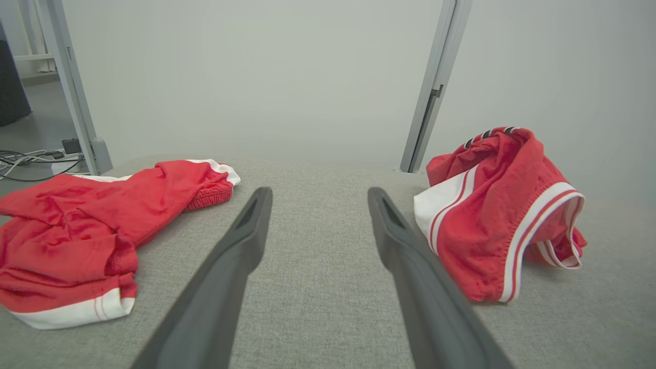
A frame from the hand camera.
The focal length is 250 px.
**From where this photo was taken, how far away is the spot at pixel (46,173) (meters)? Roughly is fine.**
1.05 meters or so.

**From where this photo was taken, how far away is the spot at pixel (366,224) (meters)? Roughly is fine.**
0.32 meters or so.

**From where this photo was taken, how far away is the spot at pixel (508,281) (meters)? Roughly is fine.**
0.22 meters or so.

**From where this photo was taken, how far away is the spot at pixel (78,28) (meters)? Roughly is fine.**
0.65 meters or so.

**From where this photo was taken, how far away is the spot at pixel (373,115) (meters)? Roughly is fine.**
0.73 meters or so.

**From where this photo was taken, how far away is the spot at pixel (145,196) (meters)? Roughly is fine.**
0.27 meters or so.

